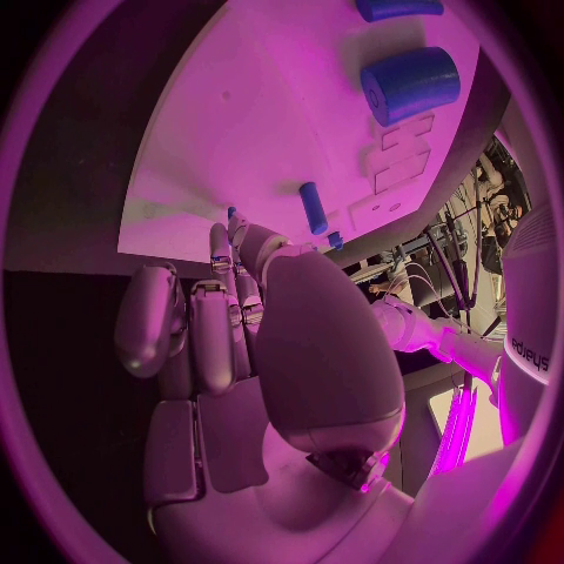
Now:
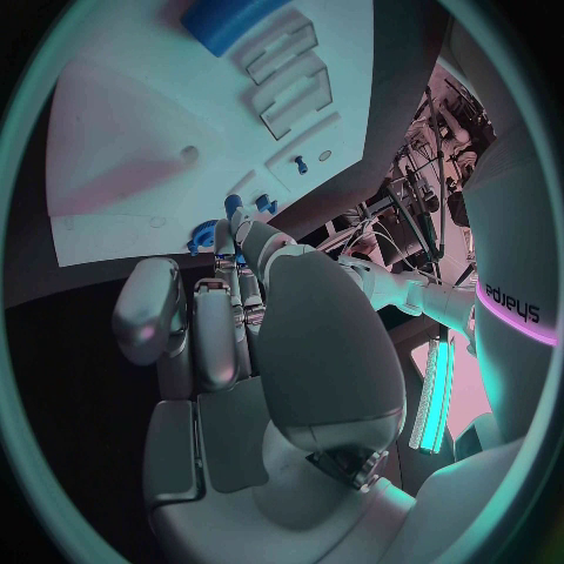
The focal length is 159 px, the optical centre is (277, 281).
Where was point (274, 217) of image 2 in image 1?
[331, 250]
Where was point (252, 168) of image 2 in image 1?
[337, 208]
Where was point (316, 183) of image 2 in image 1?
[376, 226]
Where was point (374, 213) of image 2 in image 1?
[408, 252]
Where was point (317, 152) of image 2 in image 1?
[391, 204]
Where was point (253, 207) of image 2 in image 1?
[324, 240]
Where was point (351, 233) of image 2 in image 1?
[383, 269]
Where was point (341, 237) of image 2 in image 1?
[373, 272]
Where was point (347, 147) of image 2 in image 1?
[411, 201]
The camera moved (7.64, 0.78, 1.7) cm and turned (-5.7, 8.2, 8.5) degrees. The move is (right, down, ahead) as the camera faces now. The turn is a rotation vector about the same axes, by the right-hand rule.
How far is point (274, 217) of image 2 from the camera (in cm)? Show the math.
In image 1: (331, 250)
Lens distortion: too large to triangulate
Depth by eye ≈ 39.0 cm
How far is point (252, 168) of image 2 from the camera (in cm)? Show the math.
In image 1: (337, 208)
Lens distortion: too large to triangulate
Depth by eye ≈ 19.1 cm
